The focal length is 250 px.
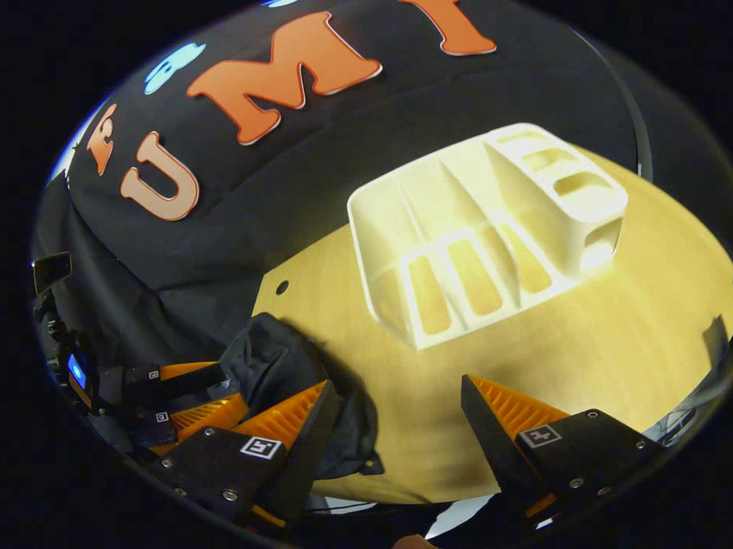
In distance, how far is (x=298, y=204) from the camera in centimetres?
61.0

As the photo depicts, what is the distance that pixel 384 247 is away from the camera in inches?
16.05

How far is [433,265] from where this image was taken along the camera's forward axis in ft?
1.345

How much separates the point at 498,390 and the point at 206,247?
83.1 centimetres

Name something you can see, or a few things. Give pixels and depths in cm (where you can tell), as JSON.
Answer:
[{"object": "worktop", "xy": [622, 336]}, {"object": "schoolbag", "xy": [279, 358]}, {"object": "bookshelf", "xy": [485, 229], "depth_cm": 37.9}]

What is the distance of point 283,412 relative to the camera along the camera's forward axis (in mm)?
101

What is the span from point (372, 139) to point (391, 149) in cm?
5.4

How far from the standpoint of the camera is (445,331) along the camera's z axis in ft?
1.067

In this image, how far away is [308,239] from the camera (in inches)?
28.23

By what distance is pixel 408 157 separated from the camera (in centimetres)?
52.0

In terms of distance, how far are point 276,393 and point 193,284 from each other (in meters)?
0.710

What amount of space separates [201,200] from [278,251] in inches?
12.18

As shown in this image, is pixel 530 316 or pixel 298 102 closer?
pixel 530 316

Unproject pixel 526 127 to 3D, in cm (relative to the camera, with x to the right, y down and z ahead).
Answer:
(23.2, -25.6, 24.5)

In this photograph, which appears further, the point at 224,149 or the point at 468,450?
the point at 224,149

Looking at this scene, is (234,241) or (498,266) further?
(234,241)

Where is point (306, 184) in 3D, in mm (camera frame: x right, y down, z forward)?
(-152, -252, 562)

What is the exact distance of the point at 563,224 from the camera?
0.212 metres
